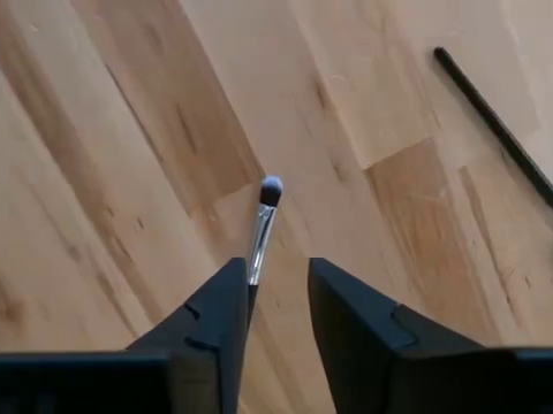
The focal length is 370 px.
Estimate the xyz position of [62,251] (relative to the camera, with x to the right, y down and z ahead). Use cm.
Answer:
(-10.8, 2.2, 18.0)

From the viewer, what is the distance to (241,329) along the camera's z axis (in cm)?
8.2

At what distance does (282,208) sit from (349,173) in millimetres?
38

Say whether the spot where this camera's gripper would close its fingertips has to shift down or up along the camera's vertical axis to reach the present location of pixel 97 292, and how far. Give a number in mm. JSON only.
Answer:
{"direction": "down", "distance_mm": 26}

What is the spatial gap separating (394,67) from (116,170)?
0.467 ft

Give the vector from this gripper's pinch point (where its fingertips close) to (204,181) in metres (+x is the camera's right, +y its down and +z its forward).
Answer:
(-0.038, -0.031, 0.072)

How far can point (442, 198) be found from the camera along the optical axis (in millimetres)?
196

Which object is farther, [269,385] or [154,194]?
[269,385]

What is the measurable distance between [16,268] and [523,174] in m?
0.263

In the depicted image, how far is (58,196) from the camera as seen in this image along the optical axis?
0.175 metres

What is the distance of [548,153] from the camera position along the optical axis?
0.198 meters

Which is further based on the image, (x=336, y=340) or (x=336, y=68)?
(x=336, y=68)

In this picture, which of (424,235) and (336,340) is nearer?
(336,340)

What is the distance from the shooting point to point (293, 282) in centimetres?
19.6

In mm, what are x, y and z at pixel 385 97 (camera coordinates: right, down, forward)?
(52, -53, 184)

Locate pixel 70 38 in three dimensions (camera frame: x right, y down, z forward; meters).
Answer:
(-0.094, -0.077, 0.163)

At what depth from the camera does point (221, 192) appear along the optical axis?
18.4 cm

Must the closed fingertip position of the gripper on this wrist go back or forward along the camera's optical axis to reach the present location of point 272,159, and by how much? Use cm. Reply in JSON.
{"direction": "forward", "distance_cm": 7.4}

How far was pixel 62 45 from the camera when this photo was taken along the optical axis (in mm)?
163

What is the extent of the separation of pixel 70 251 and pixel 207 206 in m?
0.073

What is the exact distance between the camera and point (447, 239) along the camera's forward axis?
20.1 centimetres

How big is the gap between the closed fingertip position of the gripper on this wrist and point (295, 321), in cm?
10.1

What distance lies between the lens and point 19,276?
180mm

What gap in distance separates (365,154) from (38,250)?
17.1cm

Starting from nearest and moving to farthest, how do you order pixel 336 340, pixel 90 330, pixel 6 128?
1. pixel 336 340
2. pixel 6 128
3. pixel 90 330

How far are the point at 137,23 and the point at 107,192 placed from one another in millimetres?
80

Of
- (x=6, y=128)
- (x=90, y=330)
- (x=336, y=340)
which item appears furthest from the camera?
(x=90, y=330)
